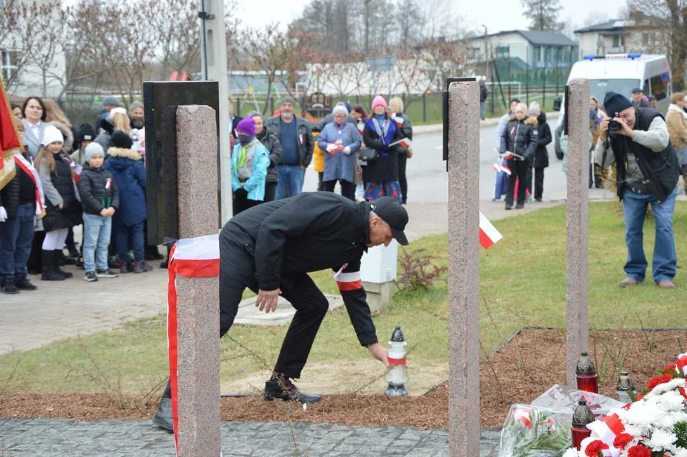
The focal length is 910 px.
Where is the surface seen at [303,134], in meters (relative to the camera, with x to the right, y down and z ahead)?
(-0.66, -1.55, 15.16)

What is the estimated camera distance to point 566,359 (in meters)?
6.34

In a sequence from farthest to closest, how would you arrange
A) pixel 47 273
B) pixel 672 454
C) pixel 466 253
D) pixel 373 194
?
1. pixel 373 194
2. pixel 47 273
3. pixel 466 253
4. pixel 672 454

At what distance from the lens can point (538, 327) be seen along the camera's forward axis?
8.40m

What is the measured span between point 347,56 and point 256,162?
4272 centimetres

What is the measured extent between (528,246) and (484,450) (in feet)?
26.4

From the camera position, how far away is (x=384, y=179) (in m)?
15.2

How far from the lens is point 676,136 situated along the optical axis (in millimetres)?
12719

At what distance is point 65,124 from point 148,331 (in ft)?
12.7

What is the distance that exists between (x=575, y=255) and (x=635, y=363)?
4.77 ft

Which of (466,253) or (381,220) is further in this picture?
(381,220)

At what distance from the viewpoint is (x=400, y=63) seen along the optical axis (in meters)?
55.0

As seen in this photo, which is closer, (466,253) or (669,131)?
(466,253)

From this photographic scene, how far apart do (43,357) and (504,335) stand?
4.13m

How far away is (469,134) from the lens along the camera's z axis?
13.8 ft

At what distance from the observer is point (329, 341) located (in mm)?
8555

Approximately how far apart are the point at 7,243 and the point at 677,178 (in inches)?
289

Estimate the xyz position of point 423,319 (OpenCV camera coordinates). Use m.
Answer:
(0.80, 0.91, 9.16)

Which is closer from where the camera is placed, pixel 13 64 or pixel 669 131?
pixel 669 131

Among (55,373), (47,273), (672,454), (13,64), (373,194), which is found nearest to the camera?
(672,454)

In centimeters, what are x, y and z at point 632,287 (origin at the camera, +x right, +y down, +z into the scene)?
(306, 63, 968)

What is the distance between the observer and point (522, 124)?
17.3 m

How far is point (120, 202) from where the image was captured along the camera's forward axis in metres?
11.8
